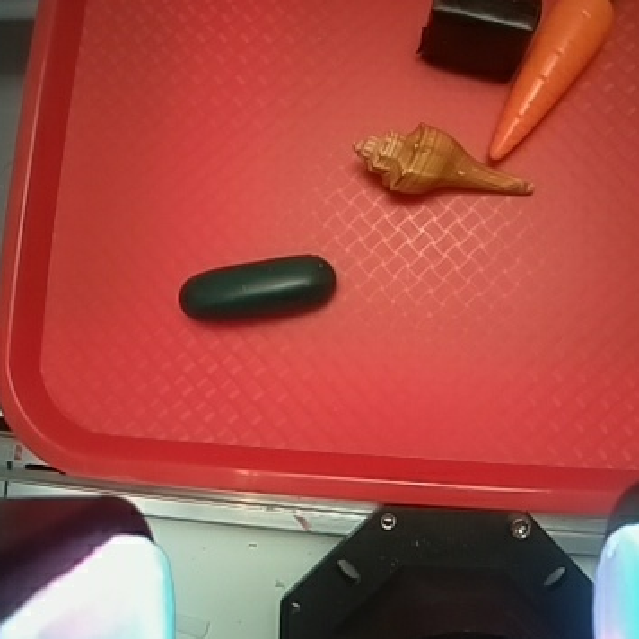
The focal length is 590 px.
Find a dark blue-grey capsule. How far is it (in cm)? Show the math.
Position in the image: (257, 288)
Edge pixels: (180, 303), (336, 278)
Apparent size = √((336 - 180)² + (303 - 278)²) = 158 px
True size ≈ 7.6 cm
Depth = focal length × true size / apparent size = 590 × 7.6 / 158 = 28.4 cm
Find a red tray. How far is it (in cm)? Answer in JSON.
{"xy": [175, 45], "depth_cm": 30.9}
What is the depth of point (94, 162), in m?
0.303
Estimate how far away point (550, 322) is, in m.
0.292
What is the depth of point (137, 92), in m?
0.306
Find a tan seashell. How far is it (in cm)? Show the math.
Position in the image: (435, 164)
Edge pixels: (442, 131), (443, 190)
Apparent size = √((443 - 442)² + (190 - 131)²) = 59 px
True size ≈ 2.8 cm
Depth = focal length × true size / apparent size = 590 × 2.8 / 59 = 28.0 cm
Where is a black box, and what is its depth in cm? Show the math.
Position in the image: (476, 24)
Edge pixels: (430, 15), (529, 40)
Apparent size = √((529 - 430)² + (40 - 15)²) = 102 px
True size ≈ 4.7 cm
Depth = focal length × true size / apparent size = 590 × 4.7 / 102 = 27.2 cm
